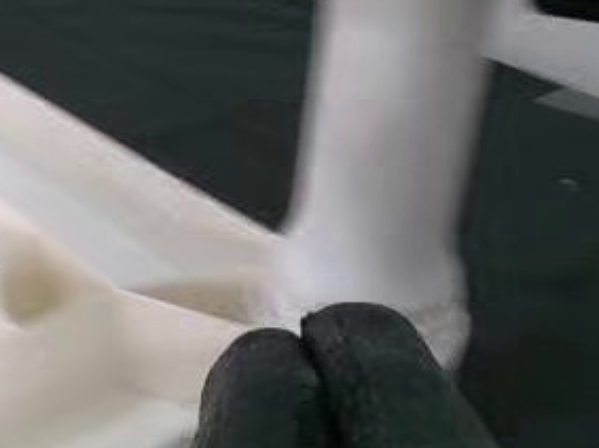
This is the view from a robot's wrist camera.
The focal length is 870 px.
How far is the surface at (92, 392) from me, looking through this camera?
0.204 meters
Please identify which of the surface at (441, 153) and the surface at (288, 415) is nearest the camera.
the surface at (288, 415)
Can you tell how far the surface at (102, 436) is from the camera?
0.193 meters
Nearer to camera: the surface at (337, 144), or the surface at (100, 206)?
the surface at (337, 144)
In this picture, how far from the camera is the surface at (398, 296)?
0.206 meters
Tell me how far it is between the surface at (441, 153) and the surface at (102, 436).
0.101 meters
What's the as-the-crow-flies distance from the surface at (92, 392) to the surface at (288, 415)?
0.142 meters
